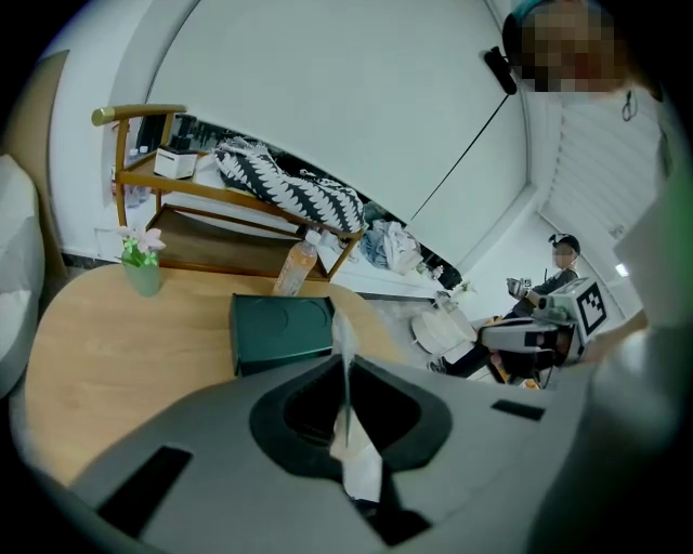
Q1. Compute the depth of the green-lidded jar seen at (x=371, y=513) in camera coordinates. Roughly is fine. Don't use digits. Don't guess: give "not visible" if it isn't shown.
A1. not visible

Q2. Point to a wooden shelf rack. Don't guess: give "not visible" if it isn't shown.
A2. (x=218, y=243)

Q3. What's the camera's distance to pixel (x=410, y=385)? Roughly is fine. Don't use digits.
A3. Six centimetres.

Q4. Guess how far pixel (x=475, y=221) is from the lens. Roughly is fine. Don't use digits.
A4. One hundred sixty-nine centimetres.

